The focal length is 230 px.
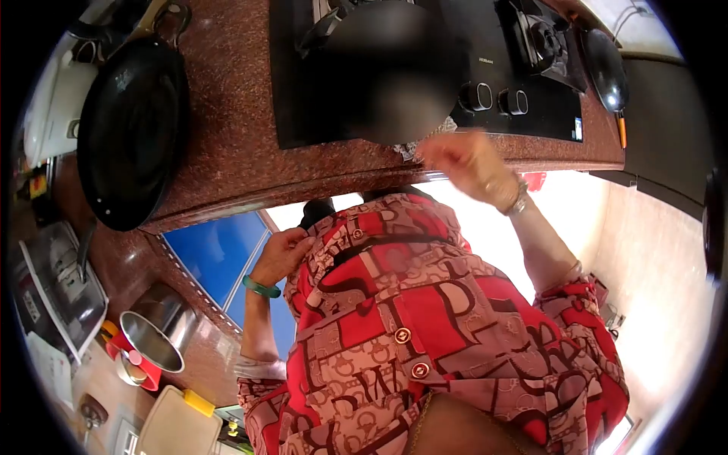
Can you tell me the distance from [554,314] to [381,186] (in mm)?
322

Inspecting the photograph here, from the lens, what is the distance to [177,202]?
314 millimetres

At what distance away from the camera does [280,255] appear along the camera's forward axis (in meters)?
0.329

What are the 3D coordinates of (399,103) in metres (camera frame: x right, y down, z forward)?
(0.051, -0.184, 0.310)

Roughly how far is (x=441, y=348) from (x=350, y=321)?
7.6 centimetres

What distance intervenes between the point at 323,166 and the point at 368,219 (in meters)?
0.119

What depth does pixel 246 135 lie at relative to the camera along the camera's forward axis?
0.314 metres

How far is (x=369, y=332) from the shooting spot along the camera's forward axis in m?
0.166

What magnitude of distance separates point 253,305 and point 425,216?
28.1 centimetres

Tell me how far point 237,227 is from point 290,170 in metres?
0.869

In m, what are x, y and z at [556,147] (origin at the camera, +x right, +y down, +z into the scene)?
(0.479, -0.200, 0.410)

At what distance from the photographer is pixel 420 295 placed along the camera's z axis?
177 millimetres

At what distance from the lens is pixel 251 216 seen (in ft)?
3.314

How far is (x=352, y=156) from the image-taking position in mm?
359

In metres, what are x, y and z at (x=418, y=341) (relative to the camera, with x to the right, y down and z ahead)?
(0.039, 0.084, 0.154)

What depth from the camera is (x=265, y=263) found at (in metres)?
0.321

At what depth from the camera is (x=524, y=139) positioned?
15.55 inches
